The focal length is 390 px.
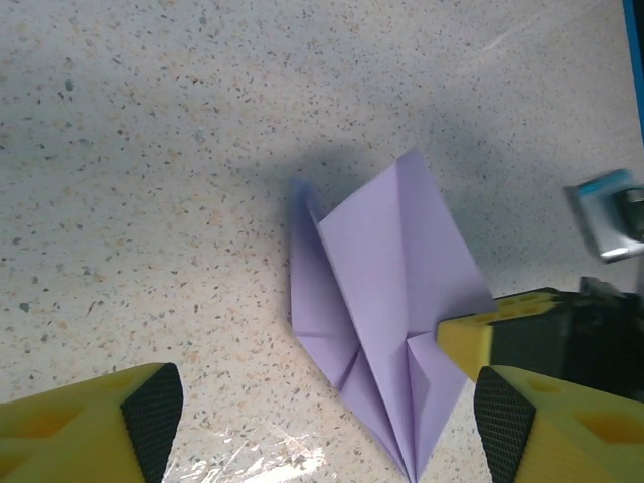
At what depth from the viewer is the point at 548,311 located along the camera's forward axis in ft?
0.623

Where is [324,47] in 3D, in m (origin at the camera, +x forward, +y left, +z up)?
(0.274, -0.002, 0.136)

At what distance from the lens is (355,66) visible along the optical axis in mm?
287

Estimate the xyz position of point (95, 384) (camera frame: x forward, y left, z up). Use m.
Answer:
(0.077, 0.045, -0.029)

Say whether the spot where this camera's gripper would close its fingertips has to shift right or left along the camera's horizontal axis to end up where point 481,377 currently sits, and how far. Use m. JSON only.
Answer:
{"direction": "right", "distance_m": 0.036}

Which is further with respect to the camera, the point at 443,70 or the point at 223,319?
the point at 443,70

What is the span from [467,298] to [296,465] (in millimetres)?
137

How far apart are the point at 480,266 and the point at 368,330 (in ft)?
0.537

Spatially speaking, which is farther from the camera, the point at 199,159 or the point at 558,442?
the point at 199,159

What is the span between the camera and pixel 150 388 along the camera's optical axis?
0.080 metres

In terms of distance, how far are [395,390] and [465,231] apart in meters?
0.157

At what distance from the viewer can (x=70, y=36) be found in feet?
0.622

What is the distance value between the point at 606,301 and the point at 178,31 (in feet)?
0.872

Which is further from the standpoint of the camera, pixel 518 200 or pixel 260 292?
pixel 518 200

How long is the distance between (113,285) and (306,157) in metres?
0.135

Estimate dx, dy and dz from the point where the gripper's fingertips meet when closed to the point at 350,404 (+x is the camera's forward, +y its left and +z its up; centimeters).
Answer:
(15.2, -1.7, -6.8)

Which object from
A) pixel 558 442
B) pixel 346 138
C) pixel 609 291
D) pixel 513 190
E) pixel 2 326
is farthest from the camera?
pixel 513 190

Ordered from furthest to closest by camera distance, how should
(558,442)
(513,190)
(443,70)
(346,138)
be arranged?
(513,190) > (443,70) > (346,138) > (558,442)

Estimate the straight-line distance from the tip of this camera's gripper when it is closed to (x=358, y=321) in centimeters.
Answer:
12.0

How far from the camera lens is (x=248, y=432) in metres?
0.211

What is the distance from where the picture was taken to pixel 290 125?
250 millimetres

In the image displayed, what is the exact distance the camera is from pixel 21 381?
0.163 metres

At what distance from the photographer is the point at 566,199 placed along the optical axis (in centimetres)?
43.0

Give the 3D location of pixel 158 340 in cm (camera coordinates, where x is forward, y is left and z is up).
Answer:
(19.3, 8.1, -4.9)

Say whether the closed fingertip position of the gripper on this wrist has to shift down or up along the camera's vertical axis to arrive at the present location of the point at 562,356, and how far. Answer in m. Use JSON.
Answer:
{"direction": "down", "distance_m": 0.020}

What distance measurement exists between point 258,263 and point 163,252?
52mm

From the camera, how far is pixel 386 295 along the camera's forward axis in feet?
0.718
